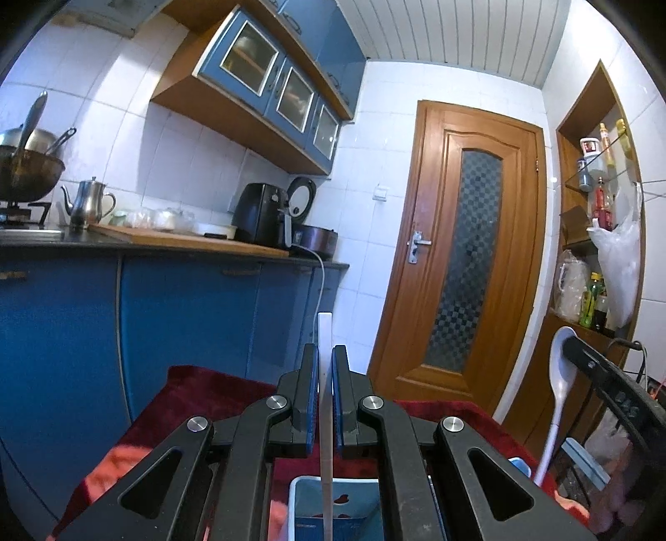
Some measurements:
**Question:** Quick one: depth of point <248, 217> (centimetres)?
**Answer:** 105.3 centimetres

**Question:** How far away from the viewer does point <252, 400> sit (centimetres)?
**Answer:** 35.1 centimetres

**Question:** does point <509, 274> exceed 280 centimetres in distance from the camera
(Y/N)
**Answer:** N

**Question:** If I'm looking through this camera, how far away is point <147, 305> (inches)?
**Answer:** 17.6 inches

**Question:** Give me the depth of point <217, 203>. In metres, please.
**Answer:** 1.146 metres

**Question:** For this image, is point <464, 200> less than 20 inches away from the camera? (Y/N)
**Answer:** N

